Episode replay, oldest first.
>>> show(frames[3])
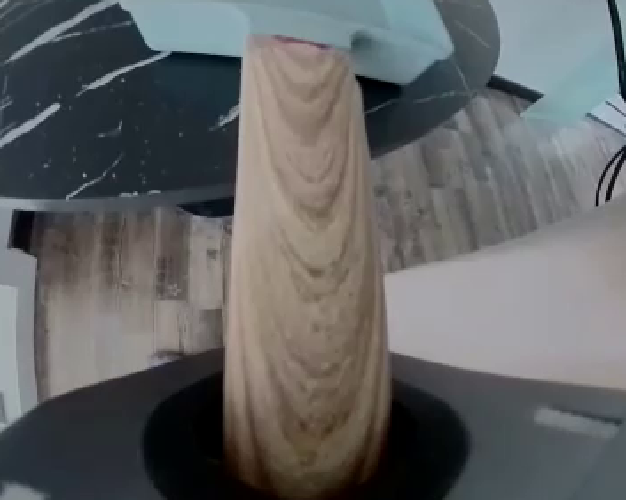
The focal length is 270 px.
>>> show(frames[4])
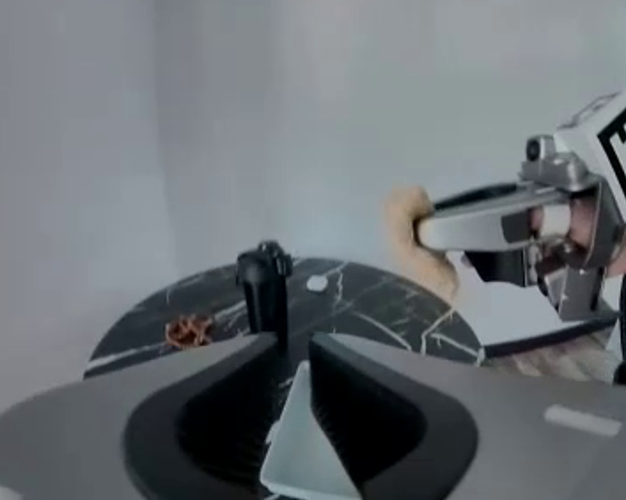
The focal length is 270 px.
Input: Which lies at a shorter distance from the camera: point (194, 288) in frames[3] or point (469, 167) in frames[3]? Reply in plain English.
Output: Point (194, 288) in frames[3] is closest.
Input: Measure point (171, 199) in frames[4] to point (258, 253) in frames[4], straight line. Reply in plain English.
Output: approx 89.4 cm
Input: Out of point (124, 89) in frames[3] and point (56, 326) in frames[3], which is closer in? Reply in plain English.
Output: Point (124, 89) in frames[3] is nearer the lens.
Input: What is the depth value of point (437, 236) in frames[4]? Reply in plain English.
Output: The depth is 17.5 cm.
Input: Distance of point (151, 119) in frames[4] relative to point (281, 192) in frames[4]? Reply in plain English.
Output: approx 65.4 cm
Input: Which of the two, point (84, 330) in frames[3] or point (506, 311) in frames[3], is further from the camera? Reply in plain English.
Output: I'd go with point (84, 330) in frames[3].
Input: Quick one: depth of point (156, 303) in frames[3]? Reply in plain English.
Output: I'd say 74.7 cm.
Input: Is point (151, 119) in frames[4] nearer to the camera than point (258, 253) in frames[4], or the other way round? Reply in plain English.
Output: Should be point (258, 253) in frames[4].
